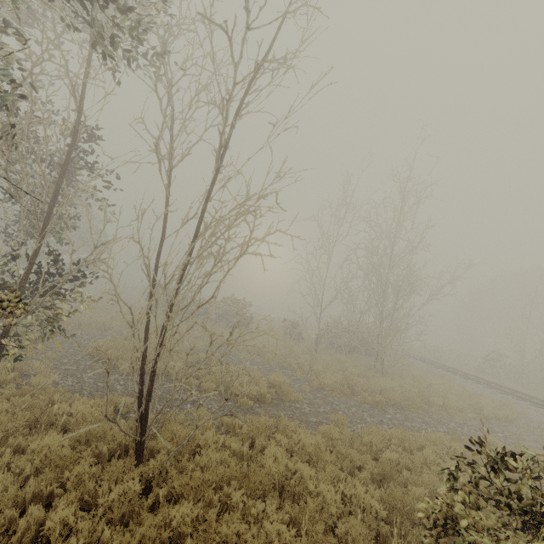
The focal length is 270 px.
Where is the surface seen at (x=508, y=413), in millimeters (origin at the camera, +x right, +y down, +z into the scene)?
(12198, 7293, 14016)

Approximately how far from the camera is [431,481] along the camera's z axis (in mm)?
6309

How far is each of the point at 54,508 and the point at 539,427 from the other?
755 inches

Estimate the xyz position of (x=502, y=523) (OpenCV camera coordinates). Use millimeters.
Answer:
(2781, 3026, 3277)

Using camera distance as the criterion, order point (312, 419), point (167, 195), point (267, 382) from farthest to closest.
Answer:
point (267, 382), point (312, 419), point (167, 195)

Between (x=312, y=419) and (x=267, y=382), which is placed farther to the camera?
(x=267, y=382)

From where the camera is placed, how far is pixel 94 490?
15.1ft

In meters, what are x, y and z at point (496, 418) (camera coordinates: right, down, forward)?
(11.52, 7.51, 13.94)

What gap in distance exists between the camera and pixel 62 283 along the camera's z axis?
6.86m

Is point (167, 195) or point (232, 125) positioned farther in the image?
point (167, 195)

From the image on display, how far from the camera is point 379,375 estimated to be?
17031mm

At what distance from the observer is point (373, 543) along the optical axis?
4.89 metres

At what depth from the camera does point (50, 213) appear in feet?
21.0

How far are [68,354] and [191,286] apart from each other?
8.48m

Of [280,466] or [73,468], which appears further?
[280,466]

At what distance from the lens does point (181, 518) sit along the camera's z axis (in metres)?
4.28

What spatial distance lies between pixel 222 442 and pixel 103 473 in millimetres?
2494

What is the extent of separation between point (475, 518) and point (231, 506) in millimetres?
3775

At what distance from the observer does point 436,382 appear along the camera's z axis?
18.7 metres

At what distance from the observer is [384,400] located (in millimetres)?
12453

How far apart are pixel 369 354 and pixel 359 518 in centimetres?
2323

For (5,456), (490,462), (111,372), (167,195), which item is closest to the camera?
(490,462)

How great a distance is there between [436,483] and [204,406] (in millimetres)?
6487
